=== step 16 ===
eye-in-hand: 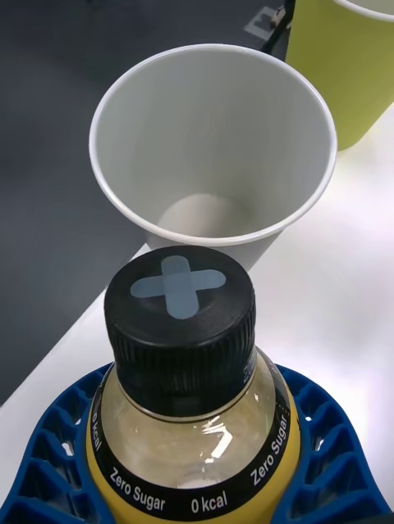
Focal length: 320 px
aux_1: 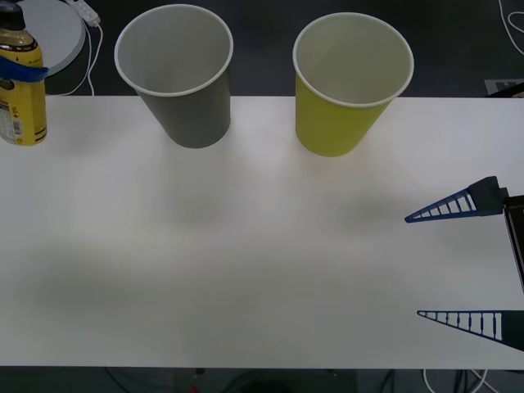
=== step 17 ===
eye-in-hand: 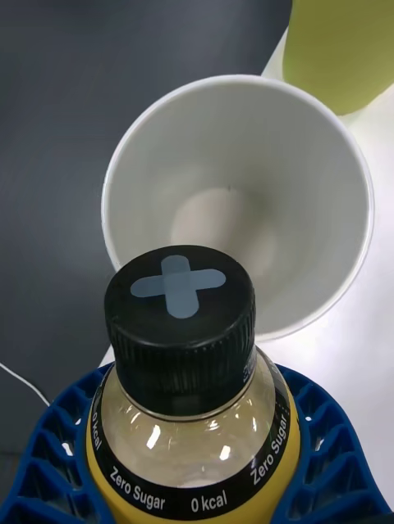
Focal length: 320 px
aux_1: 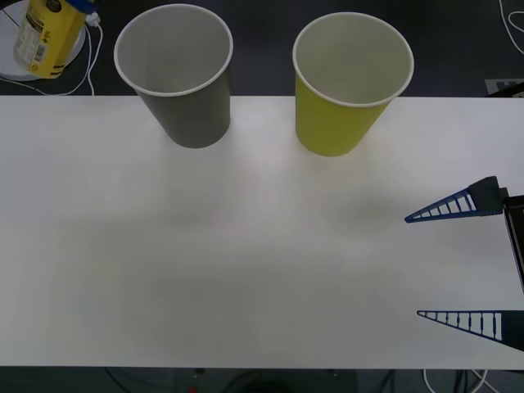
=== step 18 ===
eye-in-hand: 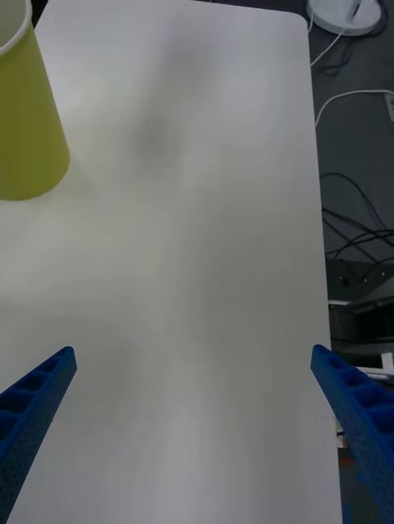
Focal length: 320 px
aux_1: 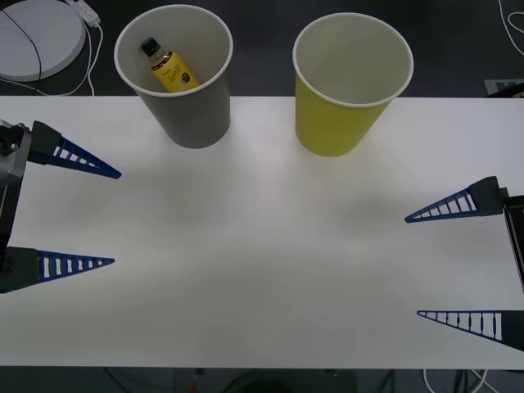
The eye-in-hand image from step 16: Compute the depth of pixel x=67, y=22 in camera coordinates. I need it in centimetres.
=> 180.3
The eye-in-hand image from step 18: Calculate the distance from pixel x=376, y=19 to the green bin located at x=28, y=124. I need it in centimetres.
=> 241.1
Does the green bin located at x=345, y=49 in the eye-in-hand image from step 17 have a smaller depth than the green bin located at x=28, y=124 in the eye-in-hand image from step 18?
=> yes
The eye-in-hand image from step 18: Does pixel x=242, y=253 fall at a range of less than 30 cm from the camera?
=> no
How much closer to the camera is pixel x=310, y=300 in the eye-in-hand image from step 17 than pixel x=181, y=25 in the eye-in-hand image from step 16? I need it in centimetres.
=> 149.4
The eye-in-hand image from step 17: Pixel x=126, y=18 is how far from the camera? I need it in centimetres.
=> 128.8
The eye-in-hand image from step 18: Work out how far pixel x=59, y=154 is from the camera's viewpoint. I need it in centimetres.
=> 50.5
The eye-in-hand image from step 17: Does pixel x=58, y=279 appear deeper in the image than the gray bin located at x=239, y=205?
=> yes
